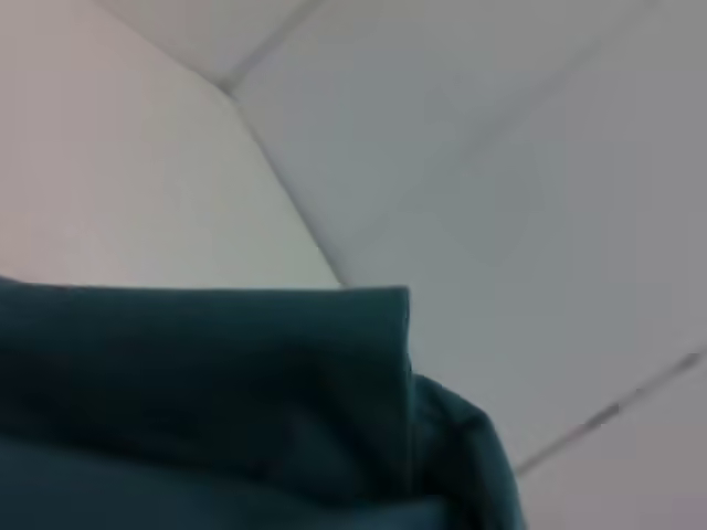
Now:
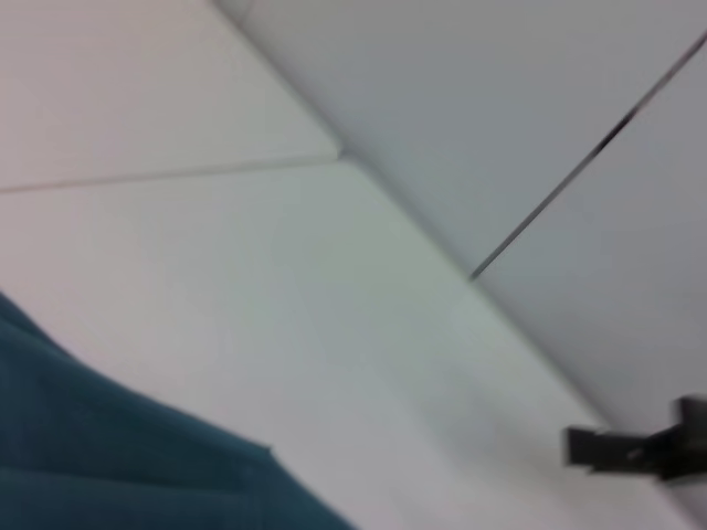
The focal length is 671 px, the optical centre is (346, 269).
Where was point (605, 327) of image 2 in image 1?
out of view
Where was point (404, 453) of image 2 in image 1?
out of view
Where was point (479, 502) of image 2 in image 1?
out of view
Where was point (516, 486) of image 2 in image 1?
out of view
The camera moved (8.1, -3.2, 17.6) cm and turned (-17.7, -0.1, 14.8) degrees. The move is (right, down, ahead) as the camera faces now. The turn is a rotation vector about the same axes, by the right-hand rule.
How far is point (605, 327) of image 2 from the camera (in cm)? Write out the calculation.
Match in image 1: out of view, so can't triangulate
Depth by eye ~ 64.6 cm
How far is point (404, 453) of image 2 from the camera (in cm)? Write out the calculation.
Match in image 1: out of view, so can't triangulate
Depth by eye ~ 43.1 cm
